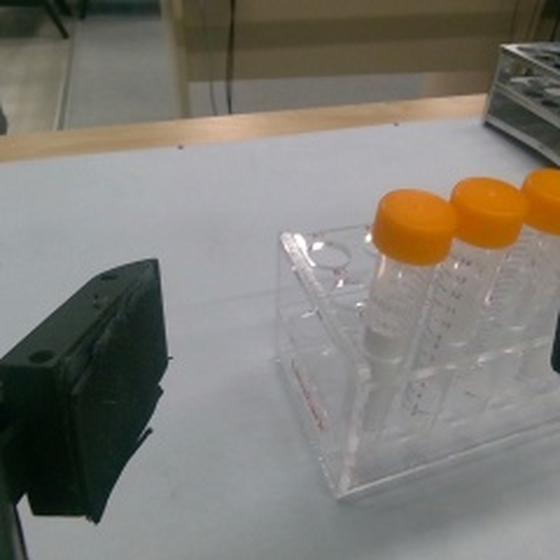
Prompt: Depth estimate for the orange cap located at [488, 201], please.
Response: Approx. 13.5 cm

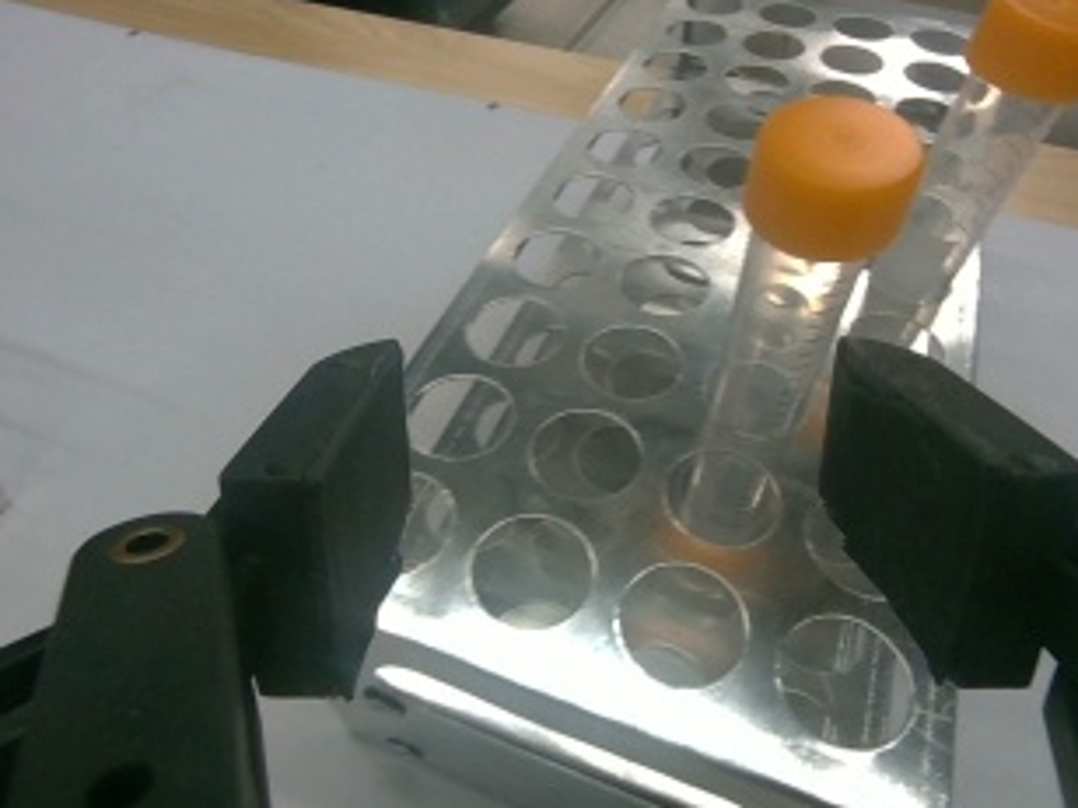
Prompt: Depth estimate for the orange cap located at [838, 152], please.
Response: Approx. 9.1 cm

